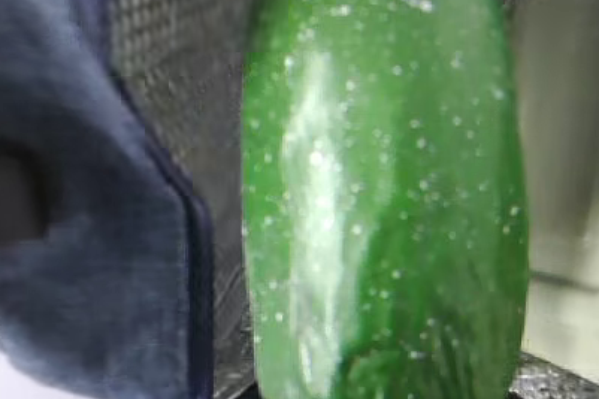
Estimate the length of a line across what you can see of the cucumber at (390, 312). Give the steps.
Real size ≈ 3.8 cm
Opposite edges: (255, 317), (523, 309)
Apparent size = sqrt((523 - 255)^2 + (317 - 309)^2) = 268 px
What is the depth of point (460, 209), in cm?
9.3
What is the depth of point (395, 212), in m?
0.090
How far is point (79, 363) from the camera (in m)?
0.177
